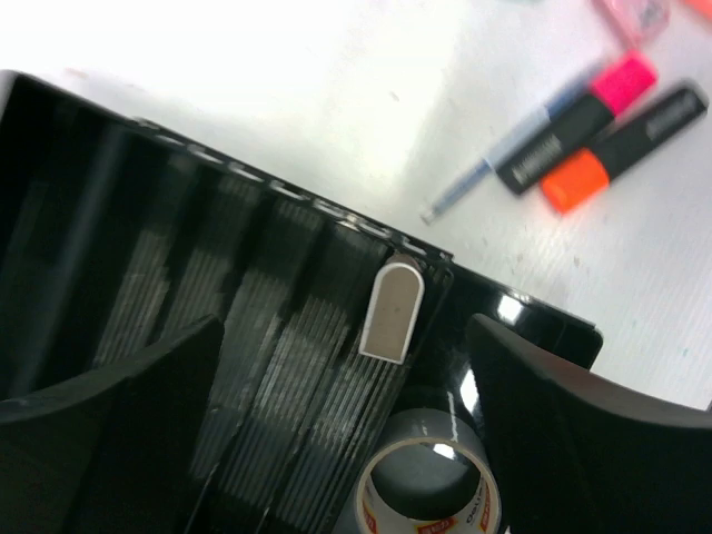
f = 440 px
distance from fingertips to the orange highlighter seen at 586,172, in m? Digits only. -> 0.202
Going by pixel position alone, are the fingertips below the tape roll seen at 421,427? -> no
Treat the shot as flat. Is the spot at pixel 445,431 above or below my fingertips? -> below
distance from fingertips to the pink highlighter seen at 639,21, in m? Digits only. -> 0.269
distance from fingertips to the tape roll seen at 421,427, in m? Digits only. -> 0.138
